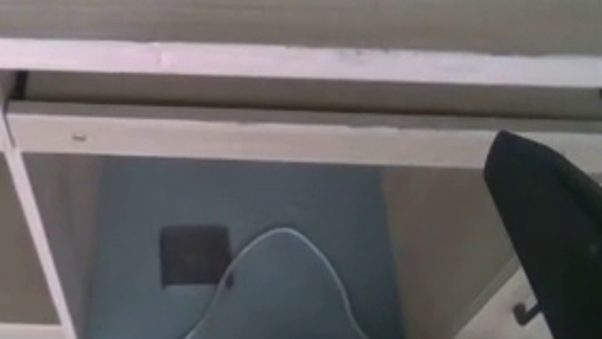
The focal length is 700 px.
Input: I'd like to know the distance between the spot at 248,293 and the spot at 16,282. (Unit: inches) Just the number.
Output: 14.7
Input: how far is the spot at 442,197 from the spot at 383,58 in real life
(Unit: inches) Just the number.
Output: 21.7
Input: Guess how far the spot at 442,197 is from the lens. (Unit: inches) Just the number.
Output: 39.9
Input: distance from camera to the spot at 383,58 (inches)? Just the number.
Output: 19.3
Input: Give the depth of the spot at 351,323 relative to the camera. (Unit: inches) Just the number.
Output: 45.7
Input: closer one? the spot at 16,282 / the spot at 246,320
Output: spot at 16,282
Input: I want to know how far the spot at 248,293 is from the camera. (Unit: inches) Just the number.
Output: 45.6
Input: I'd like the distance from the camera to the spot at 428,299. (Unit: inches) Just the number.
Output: 42.1
